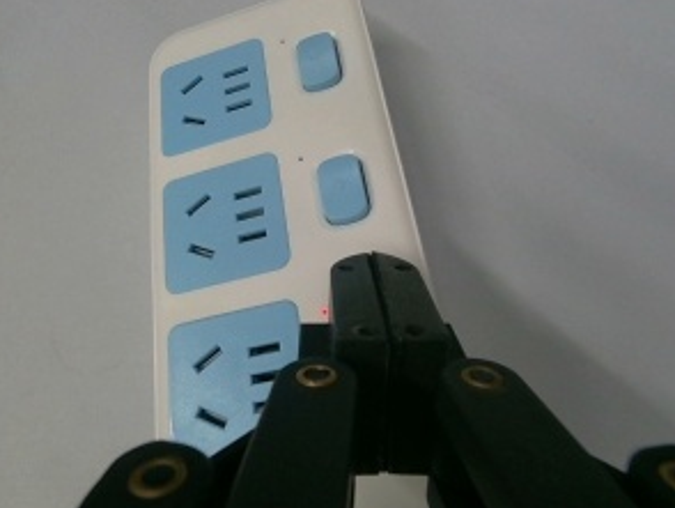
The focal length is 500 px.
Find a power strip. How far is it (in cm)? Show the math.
Position in the image: (226, 201)
Opposite edges: (151, 222), (411, 215)
Size in the image = sqrt((411 - 151)^2 + (222 - 215)^2) = 260 px
Physical size: about 7.1 cm
Depth = focal length * physical size / size in the image = 500 * 7.1 / 260 = 13.7 cm
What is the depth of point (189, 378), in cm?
11.9
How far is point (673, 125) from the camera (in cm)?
13.6
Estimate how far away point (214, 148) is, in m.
0.140
